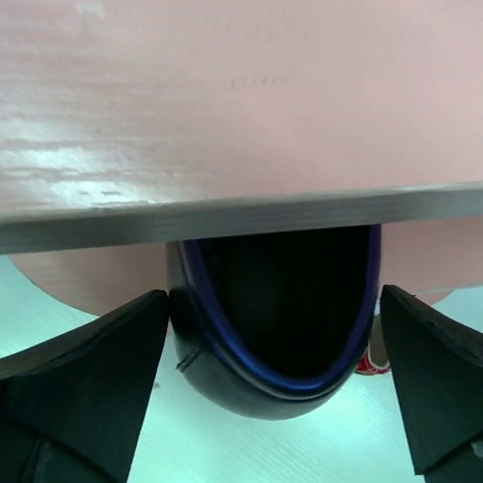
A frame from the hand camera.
**Question:** If the dark purple shoe stays put, does the top board at 286,101 need a nudge closer to the camera or farther from the camera to meet it?
[A] farther
[B] closer
**Answer:** A

**Question:** What vertical direction in the picture is the top board at 286,101 from the dark purple shoe, up or down?
[A] up
[B] down
**Answer:** A

